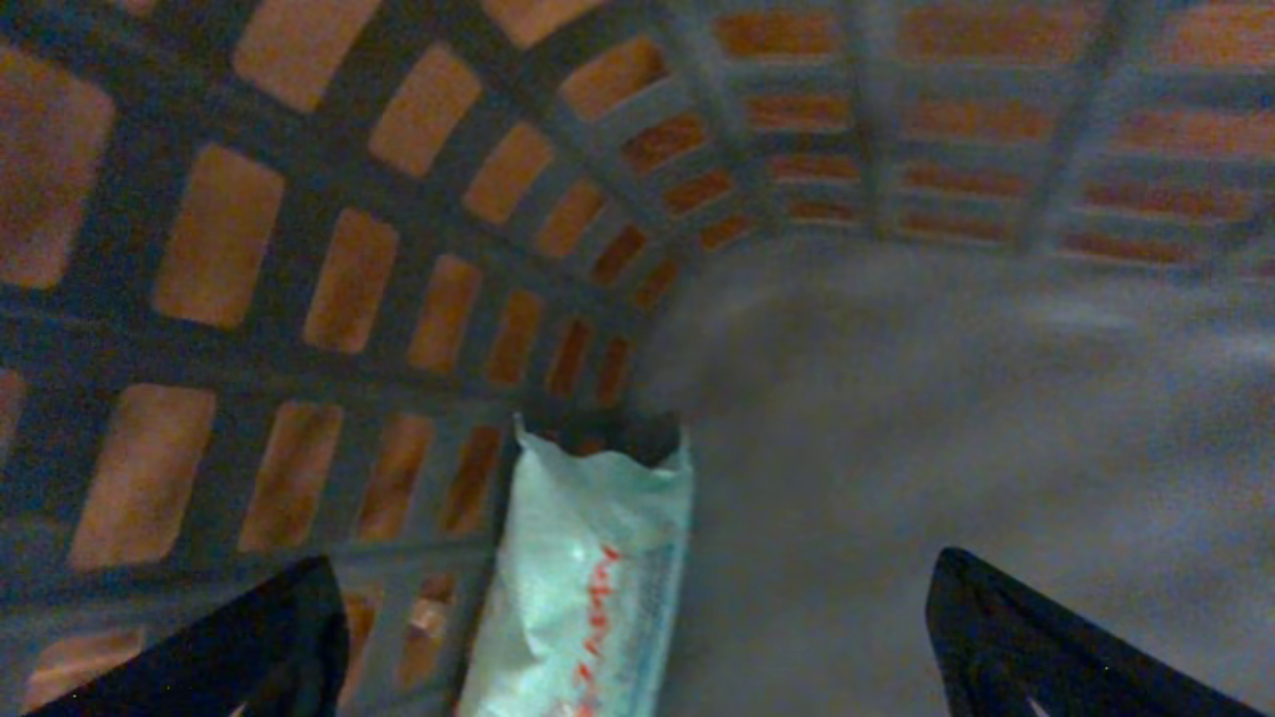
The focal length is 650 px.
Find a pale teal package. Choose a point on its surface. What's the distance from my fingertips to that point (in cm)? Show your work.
Where the fingertips would meet: at (634, 588), depth ~ 9.5 cm
Pale teal package: at (582, 600), depth ~ 16.2 cm
Ahead = object depth - fingertip depth = 16.2 - 9.5 = 6.7 cm
Right of the fingertips ~ -1.4 cm
Down from the fingertips ~ 2.6 cm
Distance = sqrt(ahead**2 + right**2 + down**2) = sqrt(6.7**2 + (-1.4)**2 + 2.6**2) = 7.3 cm
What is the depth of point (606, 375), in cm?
19.2
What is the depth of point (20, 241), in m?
0.079
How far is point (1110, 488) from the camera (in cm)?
15.7
